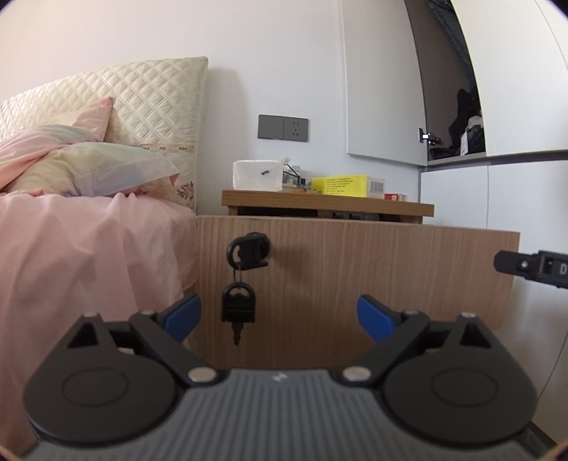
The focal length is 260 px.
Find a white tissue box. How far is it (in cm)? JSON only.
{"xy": [251, 175], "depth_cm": 46.4}
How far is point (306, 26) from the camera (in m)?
0.808
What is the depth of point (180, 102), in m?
0.677
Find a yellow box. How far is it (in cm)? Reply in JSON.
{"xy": [351, 184], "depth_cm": 46.6}
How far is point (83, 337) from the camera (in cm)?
6.9
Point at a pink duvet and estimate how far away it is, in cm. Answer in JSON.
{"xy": [119, 256], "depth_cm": 21.5}
